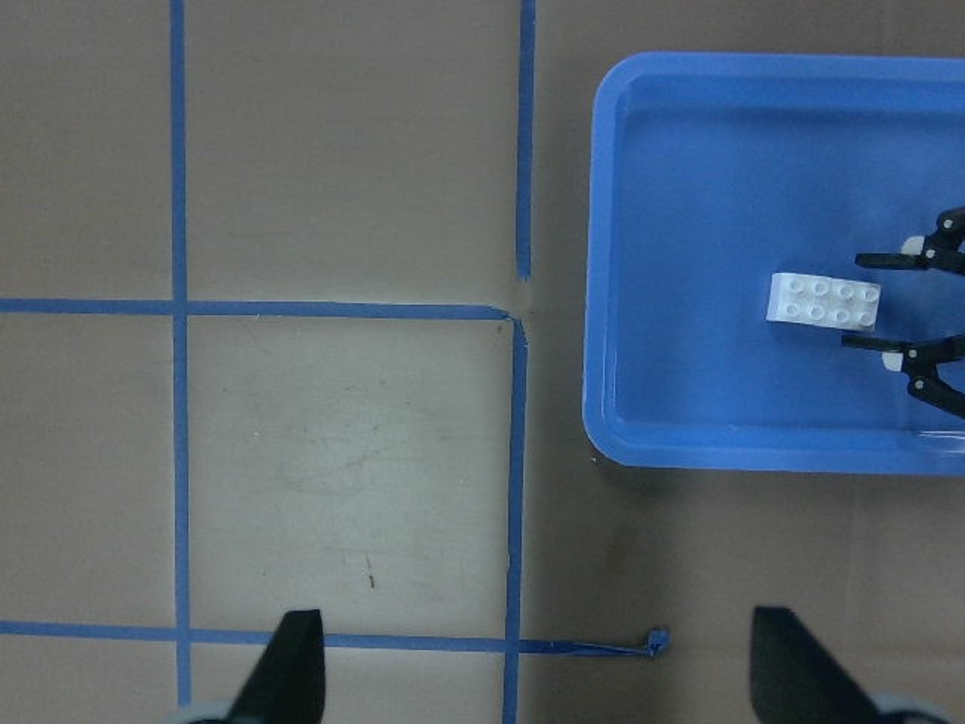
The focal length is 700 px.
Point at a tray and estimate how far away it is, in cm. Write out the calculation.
Position in the image: (709, 198)
Edges: (772, 469), (782, 54)
Span in the image = sqrt((782 - 772)**2 + (469 - 54)**2) = 415 px
Real span ~ 26.4 cm
Distance = focal length * real span / span in the image = 700 * 26.4 / 415 = 44.5 cm
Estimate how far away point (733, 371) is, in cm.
48.4
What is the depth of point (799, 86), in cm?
45.0
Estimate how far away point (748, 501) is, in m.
0.492
